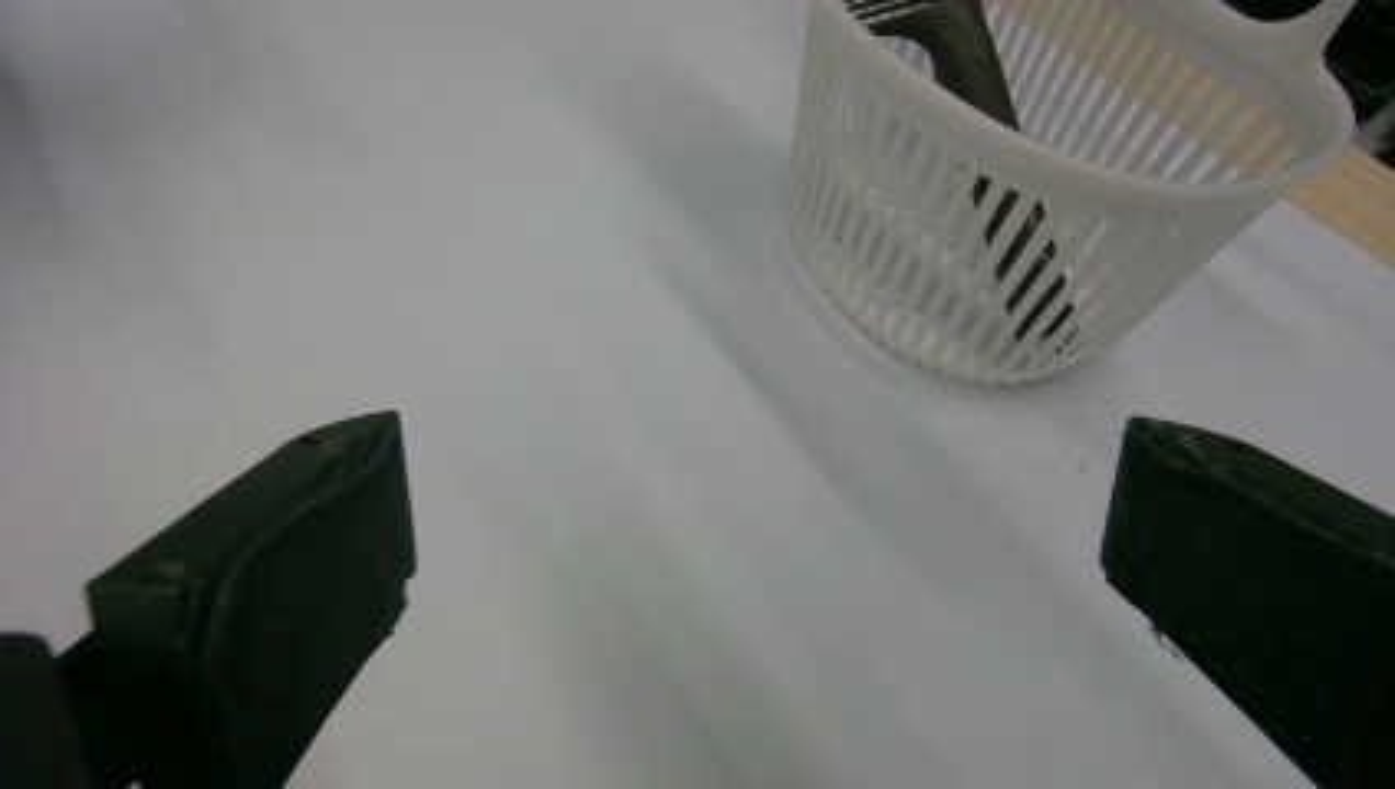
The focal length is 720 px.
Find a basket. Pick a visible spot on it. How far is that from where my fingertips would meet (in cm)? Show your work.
Where the fingertips would meet: pixel (752, 435), depth ≈ 11.2 cm
Basket: pixel (1057, 198), depth ≈ 15.9 cm
Ahead = object depth − fingertip depth = 15.9 − 11.2 = 4.7 cm
Right of the fingertips ≈ 7.2 cm
Down from the fingertips ≈ -5.0 cm
Distance = √(ahead² + right² + down²) = √(4.7² + 7.2² + (-5.0)²) = 9.9 cm
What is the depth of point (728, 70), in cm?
31.4
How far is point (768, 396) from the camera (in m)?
0.230
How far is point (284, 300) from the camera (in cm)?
24.2
